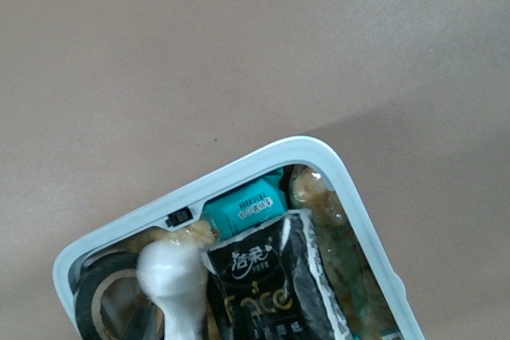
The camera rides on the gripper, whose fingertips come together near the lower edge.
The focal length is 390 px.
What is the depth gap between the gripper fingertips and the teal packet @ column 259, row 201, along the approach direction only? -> 3.8 cm.
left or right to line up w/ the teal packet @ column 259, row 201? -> Right.
